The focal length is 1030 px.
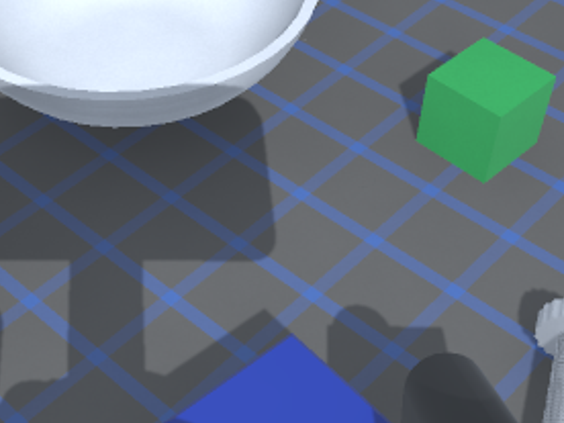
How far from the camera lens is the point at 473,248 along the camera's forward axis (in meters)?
0.24

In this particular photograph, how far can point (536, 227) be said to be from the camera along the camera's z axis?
24.2cm

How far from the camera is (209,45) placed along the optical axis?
0.915ft

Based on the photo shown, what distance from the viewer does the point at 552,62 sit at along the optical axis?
0.28 meters

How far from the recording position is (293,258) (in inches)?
9.16

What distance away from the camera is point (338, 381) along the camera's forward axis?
175mm

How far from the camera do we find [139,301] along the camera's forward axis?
0.22 m

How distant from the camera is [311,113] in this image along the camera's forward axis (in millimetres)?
267
